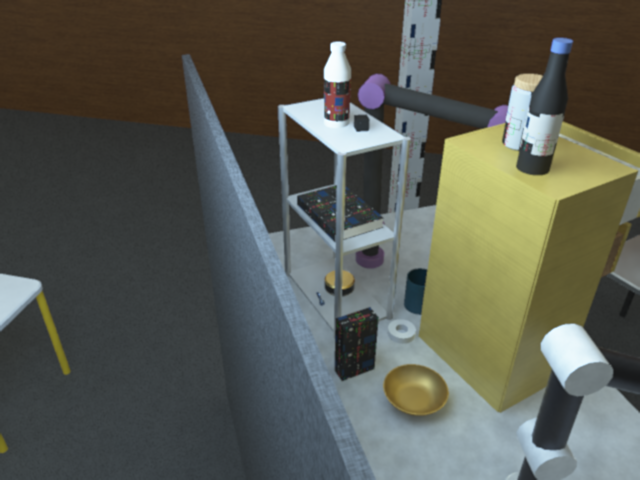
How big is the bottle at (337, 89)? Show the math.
True span ~ 18.1 cm
Opposite edges: (337, 42), (337, 127)
Span in the image = 127 - 42 = 85 px
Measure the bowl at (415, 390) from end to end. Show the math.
True span ~ 14.4 cm
Opposite edges: (384, 390), (448, 390)
Span in the image = 448 - 384 = 64 px
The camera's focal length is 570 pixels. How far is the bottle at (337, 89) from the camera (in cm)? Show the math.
Depth = focal length * true span / span in the image = 570 * 18.1 / 85 = 121.4 cm
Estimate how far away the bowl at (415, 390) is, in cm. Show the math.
Depth = focal length * true span / span in the image = 570 * 14.4 / 64 = 128.2 cm
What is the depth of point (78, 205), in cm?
344.3
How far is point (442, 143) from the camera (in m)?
4.001
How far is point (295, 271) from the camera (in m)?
1.670
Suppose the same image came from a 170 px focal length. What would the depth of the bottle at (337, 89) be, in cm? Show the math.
Depth = focal length * true span / span in the image = 170 * 18.1 / 85 = 36.2 cm
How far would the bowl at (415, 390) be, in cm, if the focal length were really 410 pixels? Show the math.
Depth = focal length * true span / span in the image = 410 * 14.4 / 64 = 92.2 cm
